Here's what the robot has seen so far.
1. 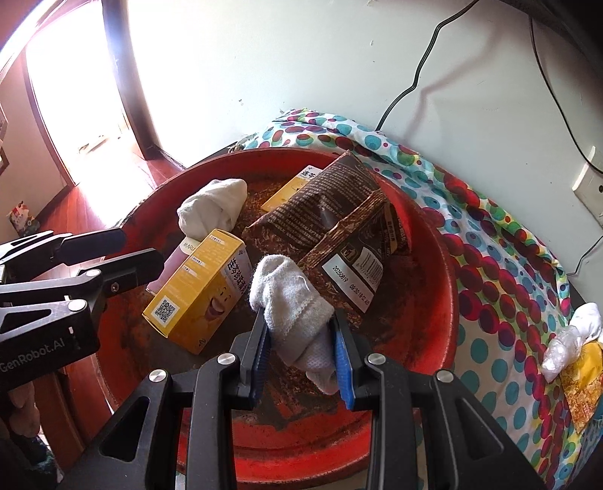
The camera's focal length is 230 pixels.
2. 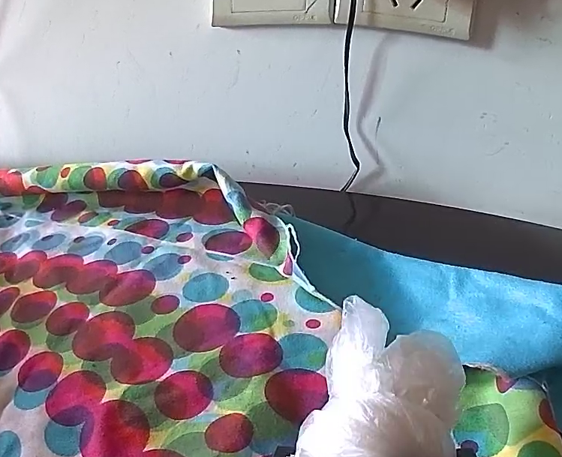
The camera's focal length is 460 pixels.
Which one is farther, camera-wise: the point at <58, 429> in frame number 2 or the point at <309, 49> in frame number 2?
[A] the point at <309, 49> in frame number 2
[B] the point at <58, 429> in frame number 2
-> A
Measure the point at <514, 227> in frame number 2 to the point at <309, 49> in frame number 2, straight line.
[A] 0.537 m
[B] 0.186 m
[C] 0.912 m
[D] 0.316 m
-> B
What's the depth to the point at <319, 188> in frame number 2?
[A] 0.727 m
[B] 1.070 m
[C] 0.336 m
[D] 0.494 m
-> C
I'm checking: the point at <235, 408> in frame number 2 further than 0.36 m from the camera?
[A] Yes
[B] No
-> B
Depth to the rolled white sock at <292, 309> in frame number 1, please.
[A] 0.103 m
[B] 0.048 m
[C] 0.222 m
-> A
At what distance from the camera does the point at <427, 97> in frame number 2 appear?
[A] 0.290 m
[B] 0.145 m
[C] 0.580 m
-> A
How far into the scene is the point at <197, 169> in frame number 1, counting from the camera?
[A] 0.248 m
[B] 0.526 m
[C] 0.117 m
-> A
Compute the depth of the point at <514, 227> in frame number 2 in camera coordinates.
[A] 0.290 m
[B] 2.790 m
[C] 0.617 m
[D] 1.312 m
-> A
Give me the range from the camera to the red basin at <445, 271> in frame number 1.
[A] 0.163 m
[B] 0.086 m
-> A
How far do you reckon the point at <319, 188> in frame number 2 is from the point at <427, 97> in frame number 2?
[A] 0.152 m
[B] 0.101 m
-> B
